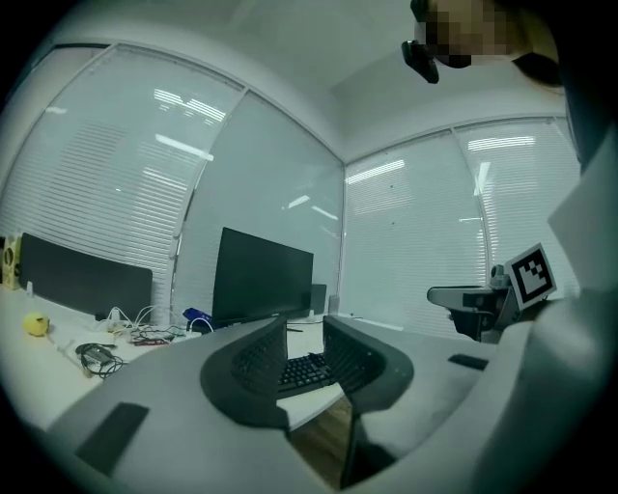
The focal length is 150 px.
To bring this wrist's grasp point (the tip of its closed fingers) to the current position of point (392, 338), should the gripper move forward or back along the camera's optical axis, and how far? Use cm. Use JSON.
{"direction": "back", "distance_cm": 4.3}

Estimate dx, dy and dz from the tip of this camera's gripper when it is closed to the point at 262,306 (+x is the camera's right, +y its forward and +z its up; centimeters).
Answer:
(-21.5, 49.7, -21.0)

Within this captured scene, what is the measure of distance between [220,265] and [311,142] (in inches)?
51.84

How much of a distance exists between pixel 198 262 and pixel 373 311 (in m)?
1.230

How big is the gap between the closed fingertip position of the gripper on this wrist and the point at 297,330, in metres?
0.756

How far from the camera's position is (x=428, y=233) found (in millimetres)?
880

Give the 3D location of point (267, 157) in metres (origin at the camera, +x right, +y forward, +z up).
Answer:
(-0.278, 0.884, 0.614)

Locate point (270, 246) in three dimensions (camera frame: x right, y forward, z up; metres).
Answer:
(-0.180, 0.679, 0.004)

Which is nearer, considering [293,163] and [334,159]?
[293,163]

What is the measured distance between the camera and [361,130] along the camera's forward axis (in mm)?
1432

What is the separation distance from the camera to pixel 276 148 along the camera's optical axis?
3.052ft

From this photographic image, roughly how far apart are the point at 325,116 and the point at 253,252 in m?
1.810

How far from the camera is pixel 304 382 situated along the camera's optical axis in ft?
1.008

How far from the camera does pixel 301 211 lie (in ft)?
3.523

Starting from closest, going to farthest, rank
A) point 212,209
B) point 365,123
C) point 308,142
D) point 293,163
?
point 212,209, point 293,163, point 308,142, point 365,123

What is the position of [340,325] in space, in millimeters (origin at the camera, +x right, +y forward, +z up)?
(22, 91, -54)

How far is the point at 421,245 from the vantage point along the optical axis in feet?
2.963

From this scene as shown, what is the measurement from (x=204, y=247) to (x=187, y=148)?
542mm

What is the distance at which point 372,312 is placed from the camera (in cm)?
107.0

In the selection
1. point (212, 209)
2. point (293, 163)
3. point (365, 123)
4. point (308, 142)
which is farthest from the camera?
point (365, 123)

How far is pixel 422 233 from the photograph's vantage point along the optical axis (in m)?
0.909

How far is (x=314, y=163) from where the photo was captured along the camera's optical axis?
119.9 cm

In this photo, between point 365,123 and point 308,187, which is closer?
point 308,187

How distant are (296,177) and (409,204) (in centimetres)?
91.9

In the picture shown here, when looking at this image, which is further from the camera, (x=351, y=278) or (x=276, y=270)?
(x=351, y=278)

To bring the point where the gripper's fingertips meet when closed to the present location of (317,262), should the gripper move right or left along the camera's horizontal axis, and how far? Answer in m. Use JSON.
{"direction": "right", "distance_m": 0.060}

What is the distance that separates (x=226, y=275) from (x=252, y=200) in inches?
19.69
